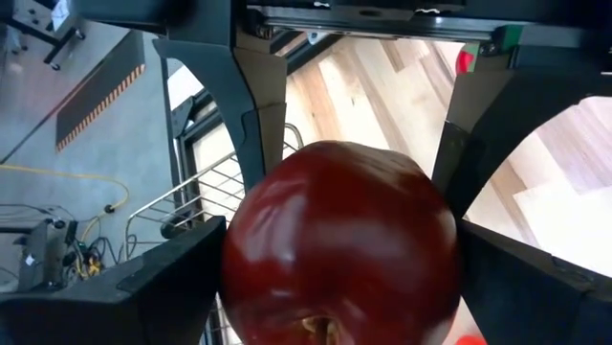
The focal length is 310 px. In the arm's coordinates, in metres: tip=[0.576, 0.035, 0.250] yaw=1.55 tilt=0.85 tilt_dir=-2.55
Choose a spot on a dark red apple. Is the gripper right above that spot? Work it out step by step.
Dark red apple: at (340, 239)
Spot straight below the gripper: (337, 229)
Offset right in the image ≈ 0.017 m
Offset up in the image ≈ -0.008 m
Image right, in the arm's axes = (cos(yaw), sin(yaw)) = (cos(1.55), sin(1.55)) = (0.021, 1.000)
Image up, in the arm's axes = (-sin(yaw), cos(yaw)) = (-1.000, 0.021)
Move = offset right · image right + offset up · image up = 0.017 · (0.021, 1.000) + (-0.008) · (-1.000, 0.021) = (0.008, 0.017) m
Goal = tip + move = (0.576, 0.035) + (0.008, 0.017) = (0.584, 0.052) m
Distance to move = √(0.008² + 0.017²) = 0.019 m
Lined up (within 0.02 m)? 0.019 < 0.02, so yes
